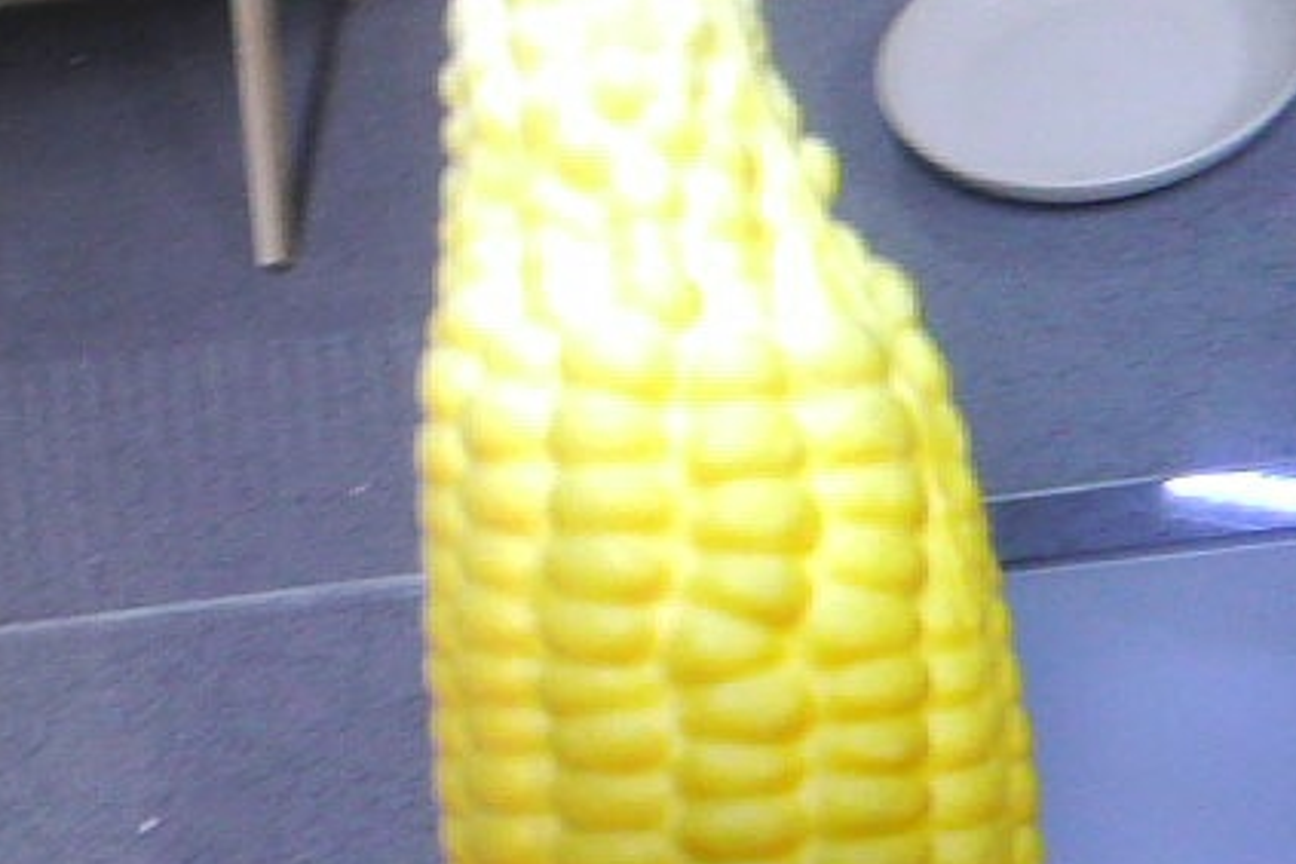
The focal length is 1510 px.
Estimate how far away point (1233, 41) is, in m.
0.750
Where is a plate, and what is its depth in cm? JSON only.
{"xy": [1046, 72], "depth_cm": 75.6}
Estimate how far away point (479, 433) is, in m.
0.093
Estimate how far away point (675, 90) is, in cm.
9.3
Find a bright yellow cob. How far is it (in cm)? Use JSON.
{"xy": [739, 792], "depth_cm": 9.0}
